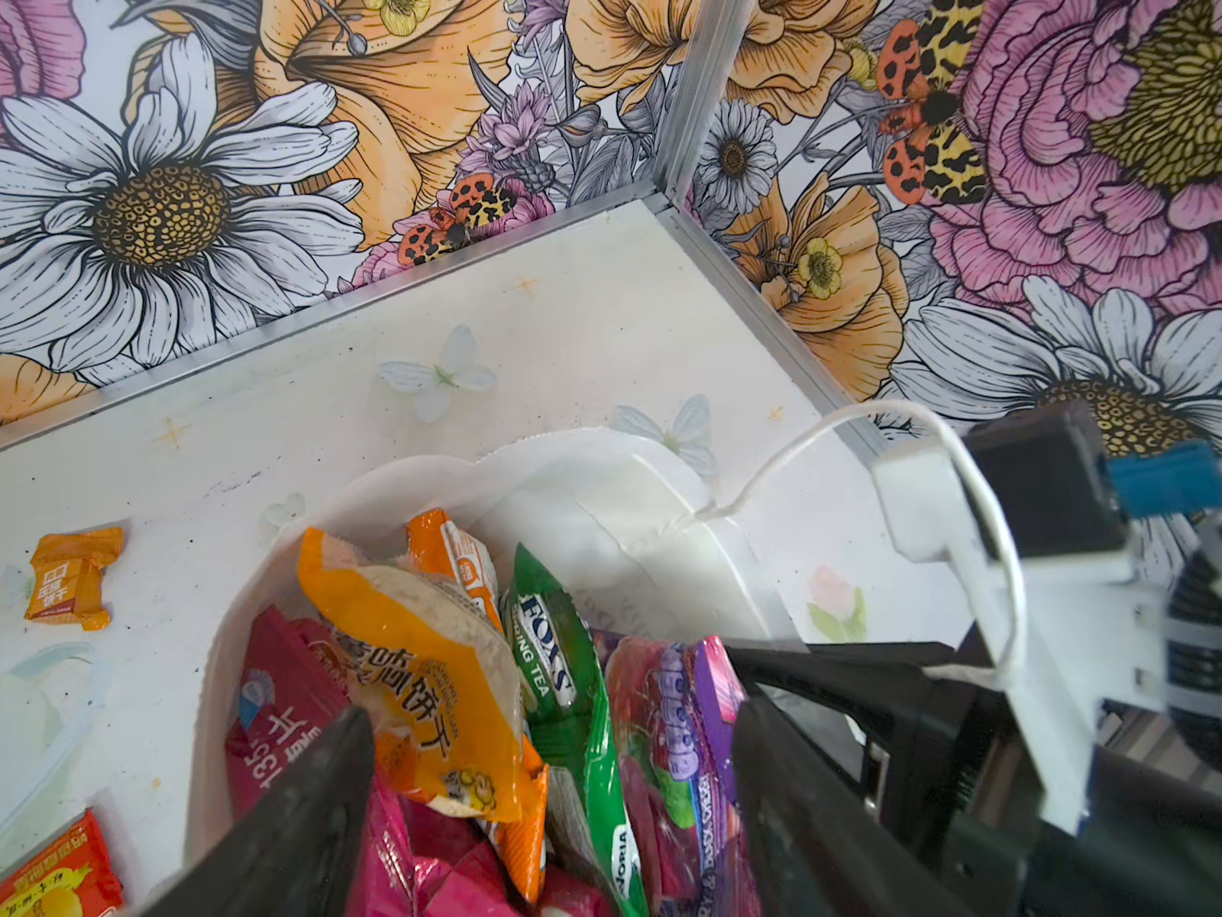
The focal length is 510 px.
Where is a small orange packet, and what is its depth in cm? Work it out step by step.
Pixel: (72, 575)
Edge pixels: (65, 623), (80, 533)
Apparent span = √((80 - 65)² + (623 - 533)²) = 91 px
Physical span ≈ 6.9 cm
Distance = focal length · physical span / apparent span = 510 · 6.9 / 91 = 38.7 cm
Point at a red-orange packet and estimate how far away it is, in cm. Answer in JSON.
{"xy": [56, 873], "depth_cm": 33.1}
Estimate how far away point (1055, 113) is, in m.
0.374
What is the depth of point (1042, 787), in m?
0.131
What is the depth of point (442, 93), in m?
0.470
